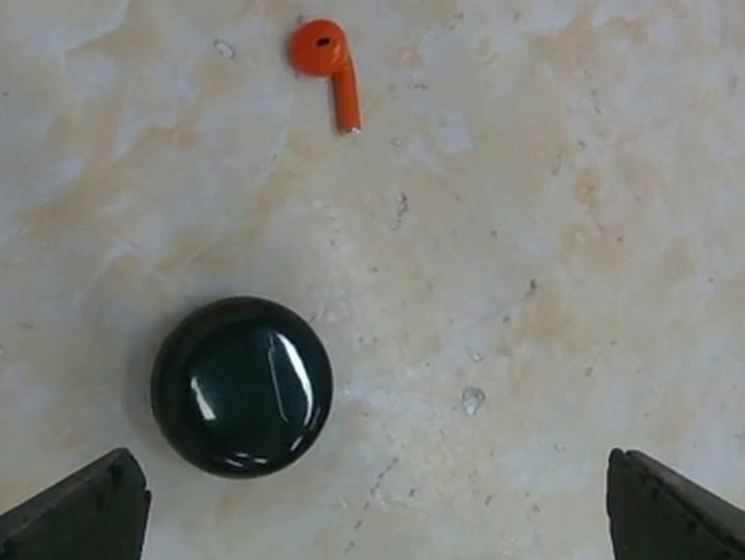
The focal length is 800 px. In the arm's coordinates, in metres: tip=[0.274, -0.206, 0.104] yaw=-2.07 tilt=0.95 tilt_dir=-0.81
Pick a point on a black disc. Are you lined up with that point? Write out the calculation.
Black disc: pixel (243, 387)
Going straight down, the gripper lands at: (281, 446)
Offset right in the picture ≈ -0.010 m
Offset up in the picture ≈ 0.015 m
Picture right, in the arm's axes = (cos(yaw), sin(yaw)) = (cos(-2.07), sin(-2.07)) = (-0.479, -0.878)
Picture up, in the arm's axes = (-sin(yaw), cos(yaw)) = (0.878, -0.479)
Move = offset right × picture right + offset up × picture up = -0.010 × (-0.479, -0.878) + 0.015 × (0.878, -0.479) = (0.018, 0.002) m
New position = tip + move = (0.274, -0.206) + (0.018, 0.002) = (0.292, -0.204) m
Distance to move = √(0.018² + 0.002²) = 0.018 m
Lined up (within 0.02 m)? 0.018 < 0.02, so yes
